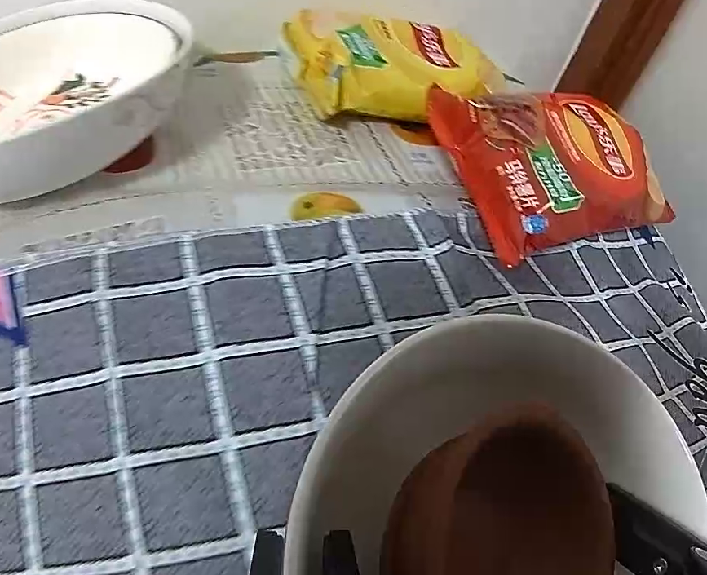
<question>Who's closer to the camera, the spot at (559, 99) or the spot at (105, 507)?</question>
<answer>the spot at (105, 507)</answer>
<question>which one closer to camera, the spot at (614, 461) or the spot at (170, 148)?</question>
<answer>the spot at (614, 461)</answer>
<question>What is the distance between the spot at (552, 440) and the lemon bowl located at (33, 97), measured point to point?</question>
<answer>36.6 cm</answer>
<question>Report the depth value at the spot at (519, 58).</question>
<answer>50.2 cm</answer>
<question>What distance is there between the spot at (559, 99) and the spot at (614, 461)?</question>
<answer>27.4 cm</answer>
<question>Which is farther from the spot the photo was taken from, the lemon bowl located at (33, 97) or the spot at (552, 440)?</question>
<answer>the lemon bowl located at (33, 97)</answer>
<question>Where along the depth axis is the spot at (481, 294), counting from the camera?</question>
<answer>26.0 cm</answer>
<question>What is the true 3D distance from the spot at (105, 507) to the spot at (519, 58)?</question>
<answer>56.2 cm</answer>
